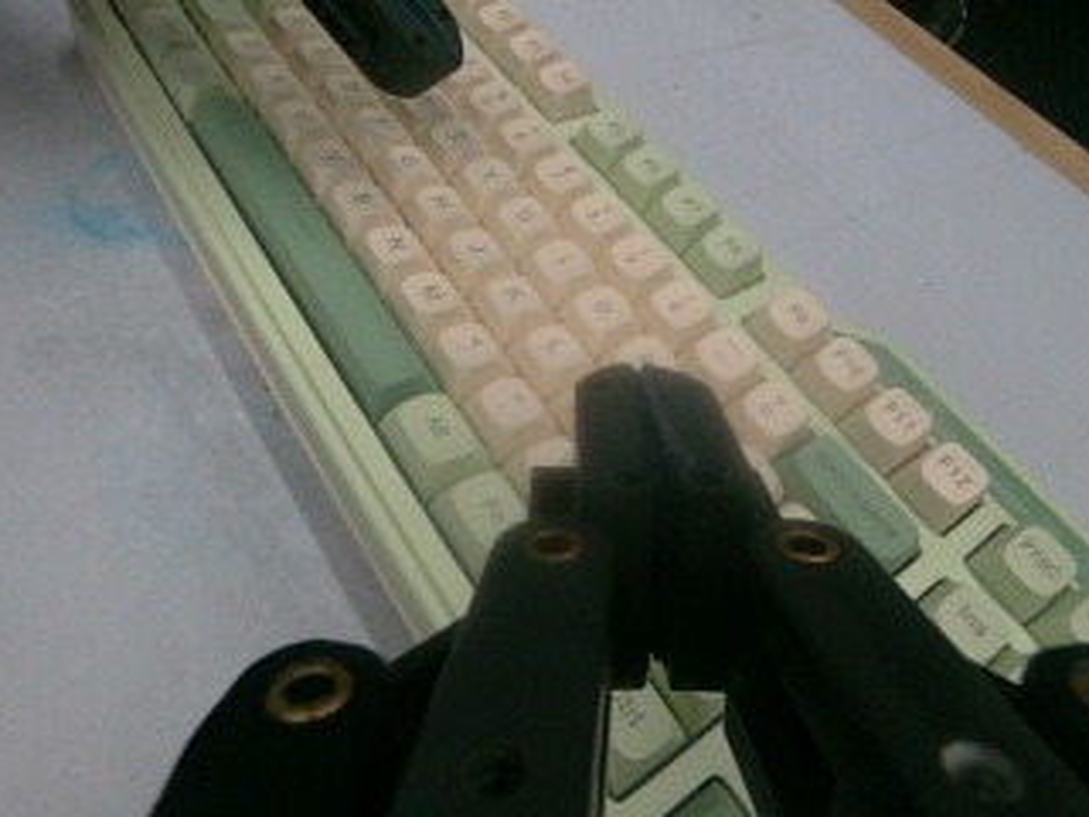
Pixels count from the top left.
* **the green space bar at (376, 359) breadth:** 17 mm
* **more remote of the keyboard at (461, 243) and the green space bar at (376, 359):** the keyboard
